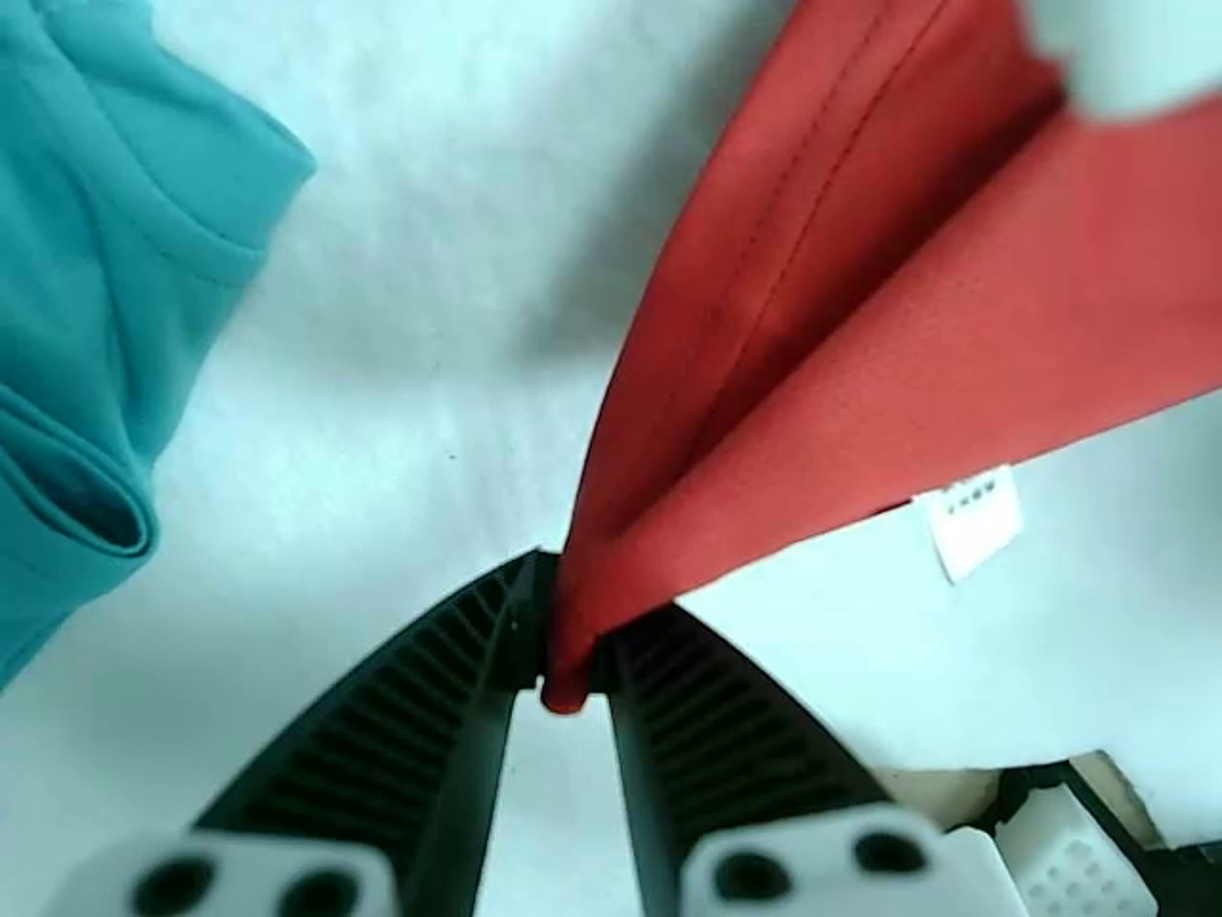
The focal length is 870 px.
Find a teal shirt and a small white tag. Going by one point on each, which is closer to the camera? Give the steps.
Teal shirt: at (96, 289), depth ~ 12.8 cm
Small white tag: at (969, 522), depth ~ 18.7 cm
Comparison: 12.8 < 18.7
Answer: teal shirt
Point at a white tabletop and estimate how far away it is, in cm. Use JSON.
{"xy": [442, 342], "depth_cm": 16.0}
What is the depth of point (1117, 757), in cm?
22.9
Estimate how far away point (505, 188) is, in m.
0.15
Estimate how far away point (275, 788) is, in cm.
8.4
